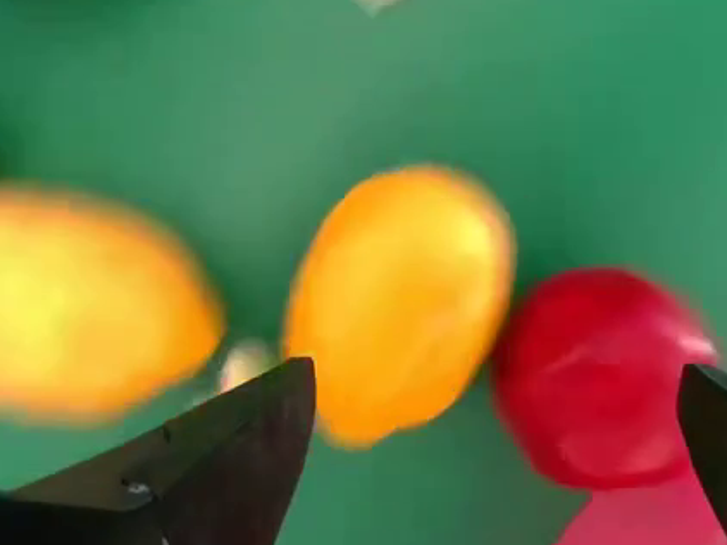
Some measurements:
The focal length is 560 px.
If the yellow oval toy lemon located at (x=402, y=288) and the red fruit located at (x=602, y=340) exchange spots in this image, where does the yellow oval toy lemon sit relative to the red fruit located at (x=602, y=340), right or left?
right

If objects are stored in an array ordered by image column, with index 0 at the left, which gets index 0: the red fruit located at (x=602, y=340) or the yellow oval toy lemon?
the yellow oval toy lemon

